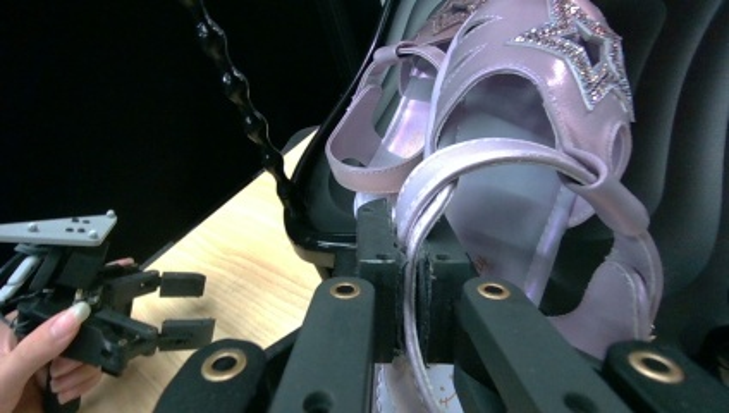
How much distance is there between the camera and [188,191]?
38.63 inches

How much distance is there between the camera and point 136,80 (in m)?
0.83

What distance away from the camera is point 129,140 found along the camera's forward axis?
85.1cm

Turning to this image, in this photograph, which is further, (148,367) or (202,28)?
(148,367)

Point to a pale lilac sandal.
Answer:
(525,172)

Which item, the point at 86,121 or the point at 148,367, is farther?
the point at 86,121

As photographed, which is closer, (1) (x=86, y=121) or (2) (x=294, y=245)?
(2) (x=294, y=245)

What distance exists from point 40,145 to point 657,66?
97.3cm

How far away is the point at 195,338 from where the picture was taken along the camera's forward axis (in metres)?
0.29

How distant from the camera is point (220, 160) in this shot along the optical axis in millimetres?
1024

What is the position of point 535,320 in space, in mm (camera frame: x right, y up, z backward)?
(29, -19, -63)

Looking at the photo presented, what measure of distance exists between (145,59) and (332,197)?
78.6 centimetres

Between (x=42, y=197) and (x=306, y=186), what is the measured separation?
785 millimetres

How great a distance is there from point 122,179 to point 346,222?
819mm

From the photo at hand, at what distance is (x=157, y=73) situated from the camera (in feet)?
2.80

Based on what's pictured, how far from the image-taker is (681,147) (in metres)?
0.17

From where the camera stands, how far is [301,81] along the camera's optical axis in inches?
49.80

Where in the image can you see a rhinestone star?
[594,43]

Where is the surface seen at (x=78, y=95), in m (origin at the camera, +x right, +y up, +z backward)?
(-0.587, 0.227, -0.762)
